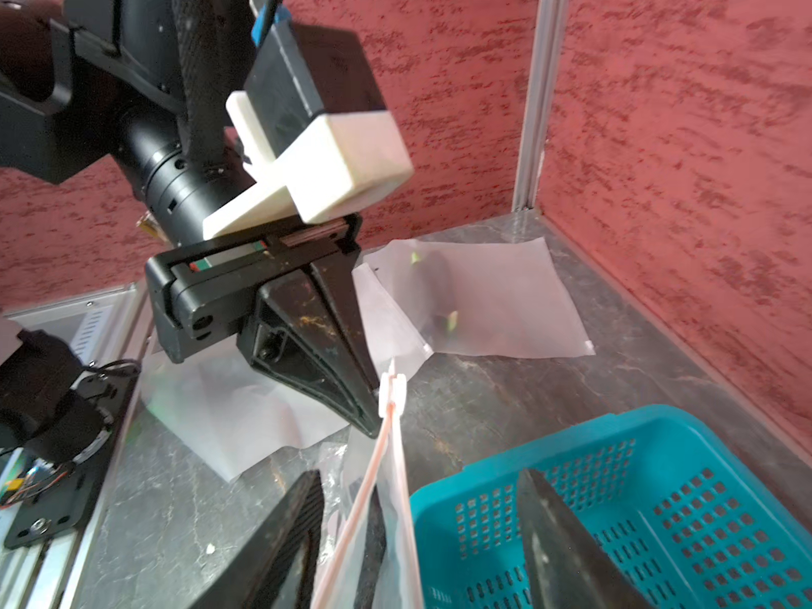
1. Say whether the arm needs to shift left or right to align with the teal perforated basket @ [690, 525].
That's right.
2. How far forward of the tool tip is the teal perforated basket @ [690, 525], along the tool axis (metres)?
Around 0.117 metres forward.
